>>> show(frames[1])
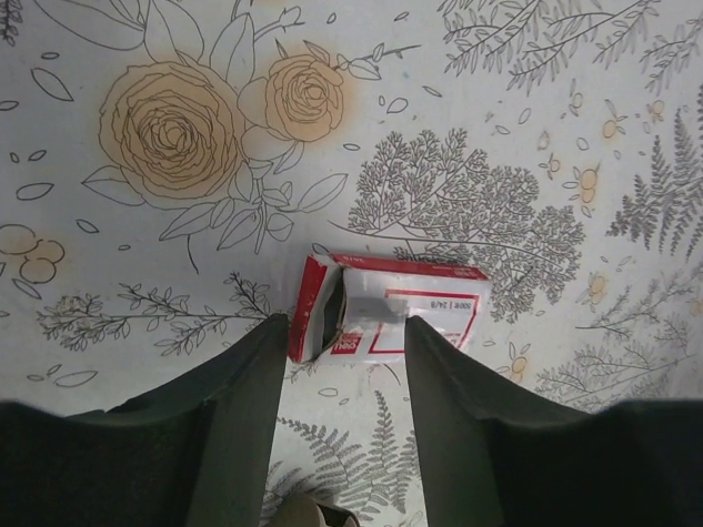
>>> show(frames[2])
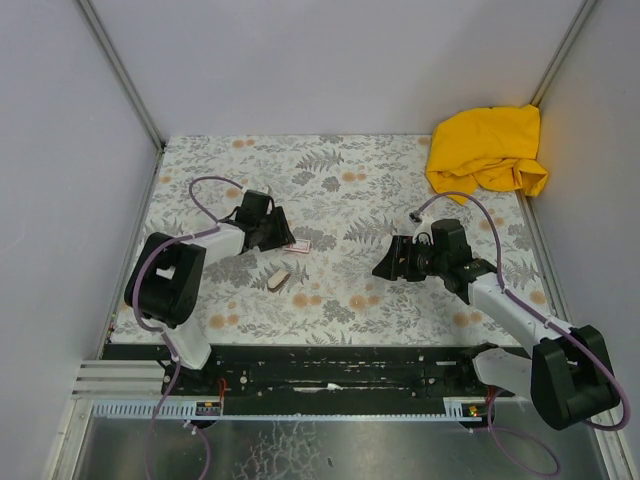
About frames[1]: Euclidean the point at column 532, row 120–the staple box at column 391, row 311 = 4 inches
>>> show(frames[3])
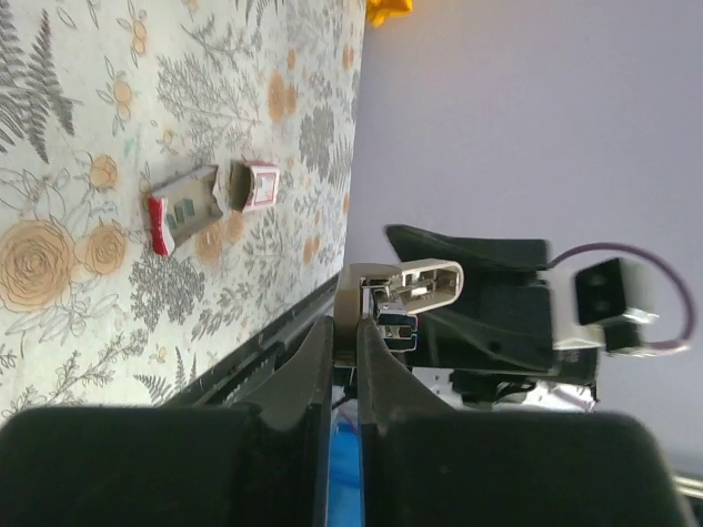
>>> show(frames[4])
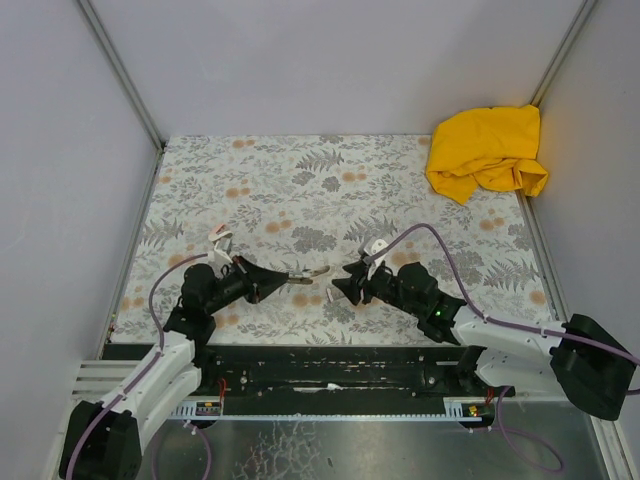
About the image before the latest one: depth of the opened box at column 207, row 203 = 12 inches
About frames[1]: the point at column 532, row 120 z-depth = 7 inches
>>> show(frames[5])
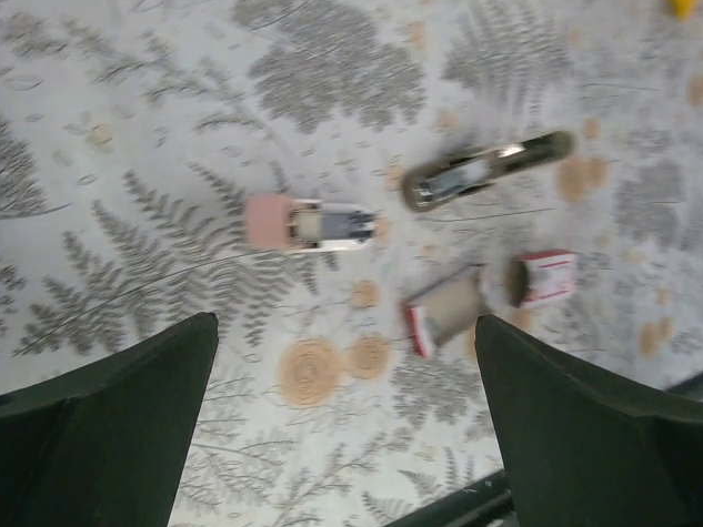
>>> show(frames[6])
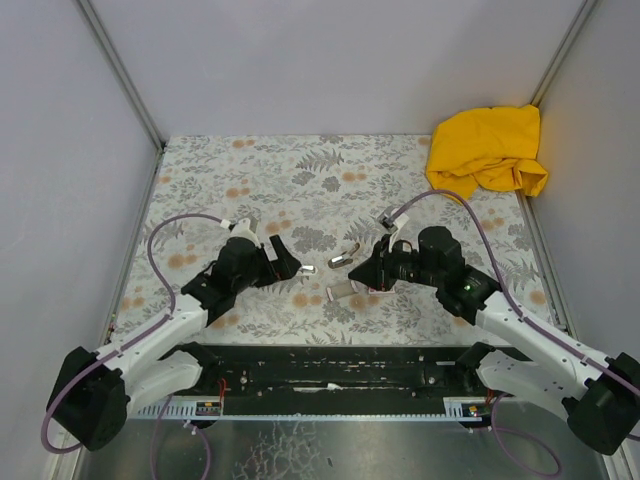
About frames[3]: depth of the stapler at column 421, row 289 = 7 inches
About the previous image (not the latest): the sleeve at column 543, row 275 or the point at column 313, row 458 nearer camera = The point at column 313, row 458
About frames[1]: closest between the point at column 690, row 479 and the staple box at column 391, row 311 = The point at column 690, row 479
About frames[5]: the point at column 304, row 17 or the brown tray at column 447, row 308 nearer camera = The point at column 304, row 17
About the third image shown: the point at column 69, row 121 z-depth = 8 inches
